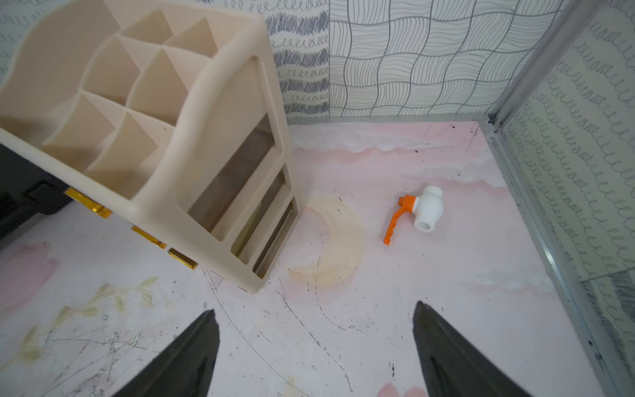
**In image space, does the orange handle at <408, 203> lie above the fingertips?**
Yes.

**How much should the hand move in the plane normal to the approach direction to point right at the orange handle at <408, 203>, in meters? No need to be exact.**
Go 0.16 m right and 0.09 m down.

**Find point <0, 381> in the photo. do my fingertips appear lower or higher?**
The fingertips are higher in the photo.

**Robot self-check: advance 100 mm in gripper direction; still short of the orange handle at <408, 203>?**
yes

